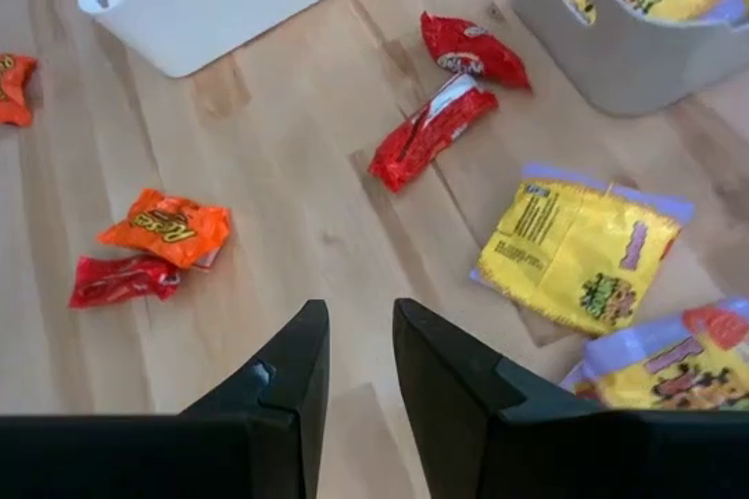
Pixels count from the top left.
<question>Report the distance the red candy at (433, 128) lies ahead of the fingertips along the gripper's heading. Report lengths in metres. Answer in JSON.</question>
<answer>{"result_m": 0.177}</answer>
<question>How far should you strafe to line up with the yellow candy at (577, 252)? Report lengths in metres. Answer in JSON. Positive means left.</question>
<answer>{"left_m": -0.111}</answer>
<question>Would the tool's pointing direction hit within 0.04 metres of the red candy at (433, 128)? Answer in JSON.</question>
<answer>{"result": false}</answer>
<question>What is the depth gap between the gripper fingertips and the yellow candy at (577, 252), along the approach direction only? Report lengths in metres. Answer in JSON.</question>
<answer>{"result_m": 0.112}</answer>
